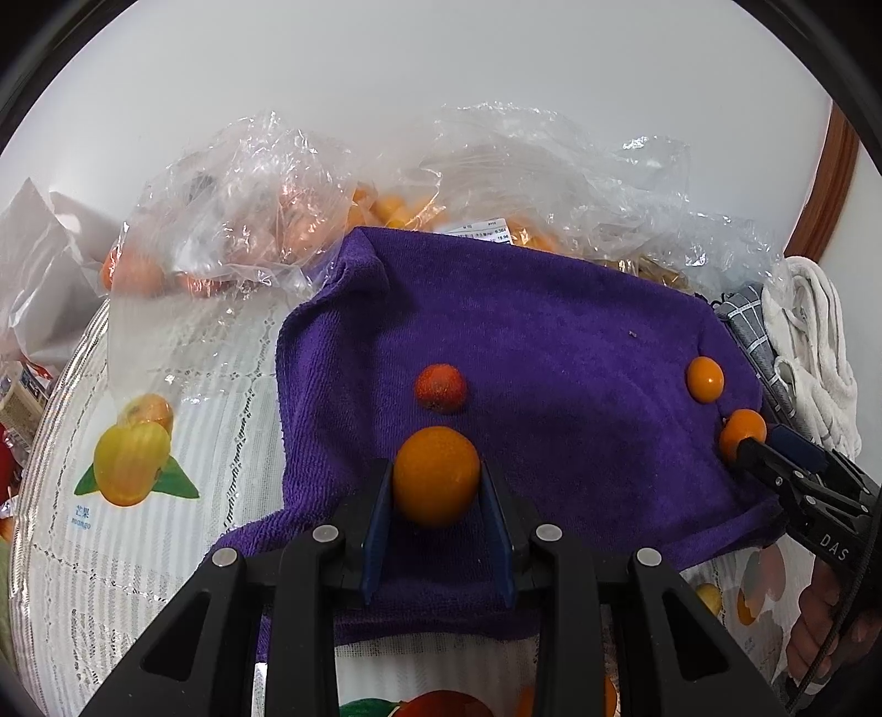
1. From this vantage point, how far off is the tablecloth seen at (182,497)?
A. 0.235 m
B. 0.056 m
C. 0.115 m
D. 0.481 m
C
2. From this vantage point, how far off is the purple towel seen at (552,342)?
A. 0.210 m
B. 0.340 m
A
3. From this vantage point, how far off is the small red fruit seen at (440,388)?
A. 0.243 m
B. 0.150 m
B
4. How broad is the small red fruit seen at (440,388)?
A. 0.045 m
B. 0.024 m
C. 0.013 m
B
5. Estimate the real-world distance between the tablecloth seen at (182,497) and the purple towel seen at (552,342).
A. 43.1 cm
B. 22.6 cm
B
